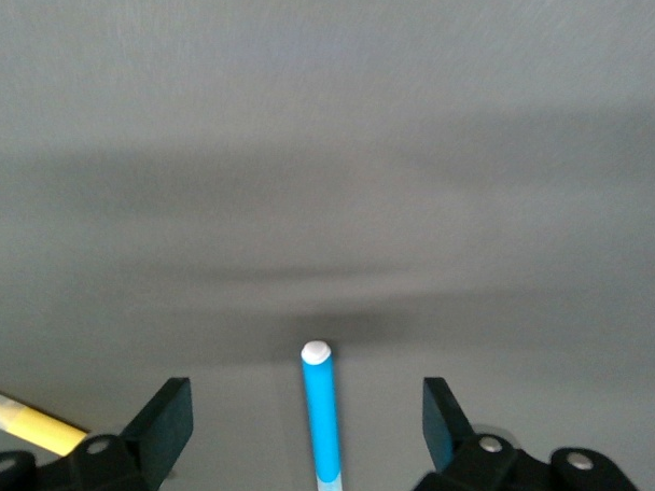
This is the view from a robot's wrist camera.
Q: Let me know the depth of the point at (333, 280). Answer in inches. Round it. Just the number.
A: 8
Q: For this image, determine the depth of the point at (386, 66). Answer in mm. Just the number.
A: 164
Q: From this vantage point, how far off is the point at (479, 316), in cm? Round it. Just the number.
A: 21
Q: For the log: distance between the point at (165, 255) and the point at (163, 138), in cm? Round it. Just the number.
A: 6
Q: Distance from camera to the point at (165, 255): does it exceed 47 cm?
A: No
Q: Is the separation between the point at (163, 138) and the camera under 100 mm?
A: No
